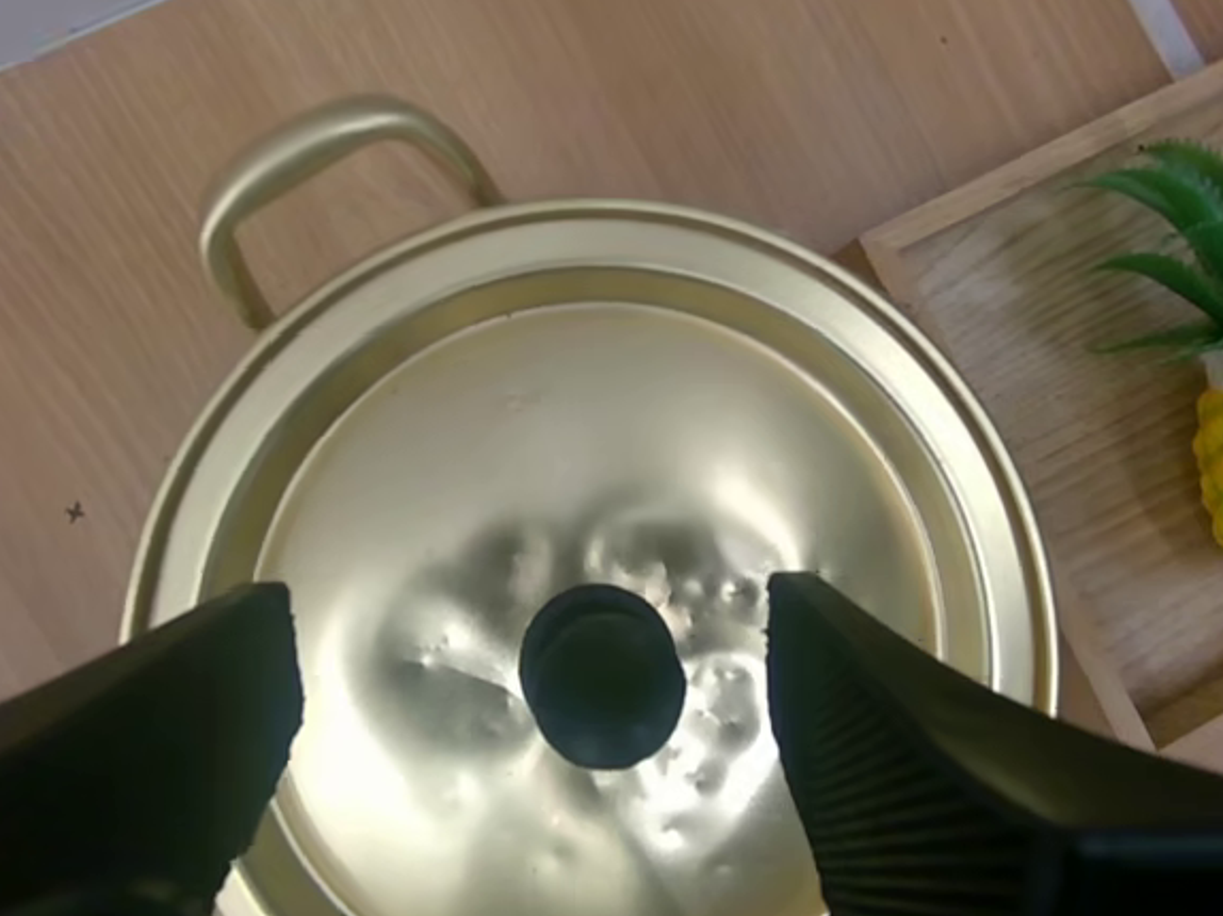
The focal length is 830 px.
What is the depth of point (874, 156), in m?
0.241
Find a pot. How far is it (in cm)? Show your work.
Location: (642, 399)
Edge pixels: (150, 522), (1034, 522)
Size in pixels = 1034 − 150 = 884 px
Actual size ≈ 16.4 cm
Distance = focal length × actual size / size in pixels = 830 × 16.4 / 884 = 15.4 cm
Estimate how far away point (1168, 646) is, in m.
0.229
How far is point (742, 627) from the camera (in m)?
0.152
